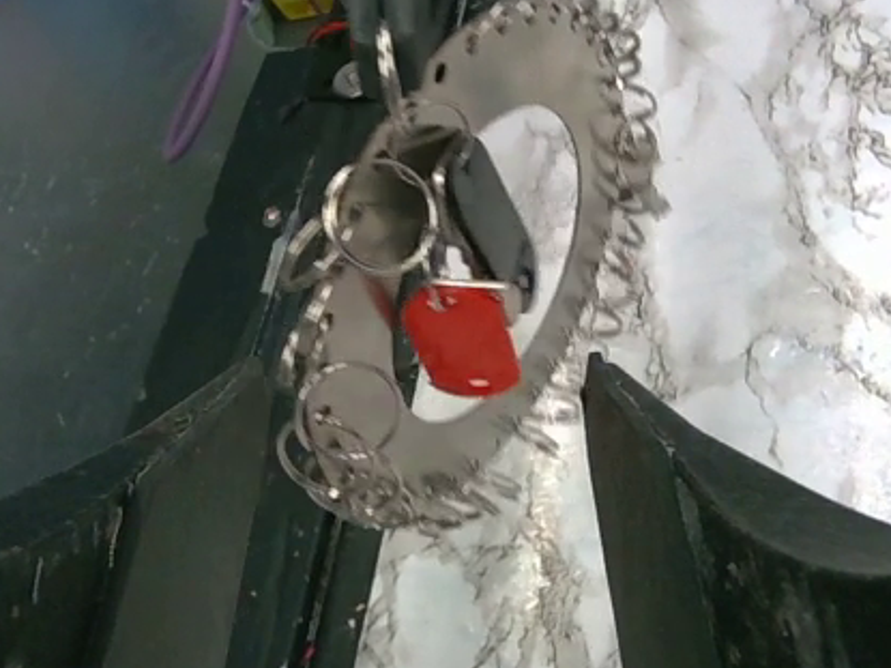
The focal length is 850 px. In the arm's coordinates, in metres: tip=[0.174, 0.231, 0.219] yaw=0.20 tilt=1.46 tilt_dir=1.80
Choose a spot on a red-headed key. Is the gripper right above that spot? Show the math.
Red-headed key: at (460, 338)
Going straight down, the gripper lands at: (598, 623)
Error right in the picture ≈ 0.005 m, after correcting for the viewing angle (in raw pixels, the point is left of the landing spot)
Error up in the picture ≈ 0.013 m
Picture right, in the arm's axes = (cos(yaw), sin(yaw)) = (cos(0.20), sin(0.20)) = (0.980, 0.199)
Picture up, in the arm's axes = (-sin(yaw), cos(yaw)) = (-0.199, 0.980)
Move = error right × picture right + error up × picture up = 0.005 × (0.980, 0.199) + 0.013 × (-0.199, 0.980) = (0.002, 0.014) m
Target = tip + move = (0.174, 0.231) + (0.002, 0.014) = (0.176, 0.245) m
Distance to move = √(0.002² + 0.014²) = 0.014 m
Lined up (within 0.02 m)? 0.014 < 0.02, so yes
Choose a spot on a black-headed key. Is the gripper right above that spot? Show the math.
Black-headed key: at (488, 233)
Going straight down, the gripper lands at: (598, 623)
Error right in the picture ≈ 0.012 m, after correcting for the viewing angle (in raw pixels, the point is left of the landing spot)
Error up in the picture ≈ 0.034 m
Picture right, in the arm's axes = (cos(yaw), sin(yaw)) = (cos(0.20), sin(0.20)) = (0.980, 0.199)
Picture up, in the arm's axes = (-sin(yaw), cos(yaw)) = (-0.199, 0.980)
Move = error right × picture right + error up × picture up = 0.012 × (0.980, 0.199) + 0.034 × (-0.199, 0.980) = (0.005, 0.036) m
Target = tip + move = (0.174, 0.231) + (0.005, 0.036) = (0.179, 0.267) m
Distance to move = √(0.005² + 0.036²) = 0.036 m
Lined up (within 0.02 m)? 0.036 ≥ 0.02, so no
